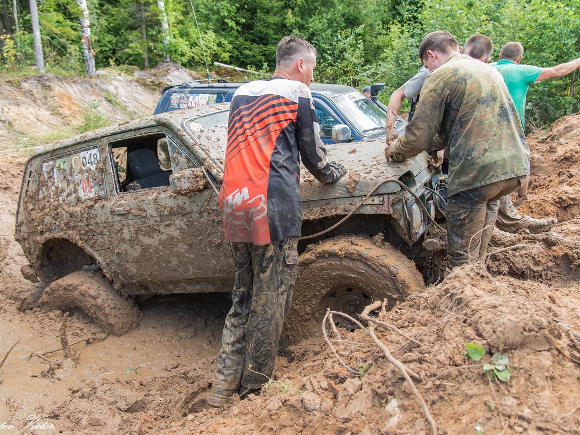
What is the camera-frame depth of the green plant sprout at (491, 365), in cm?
190.6
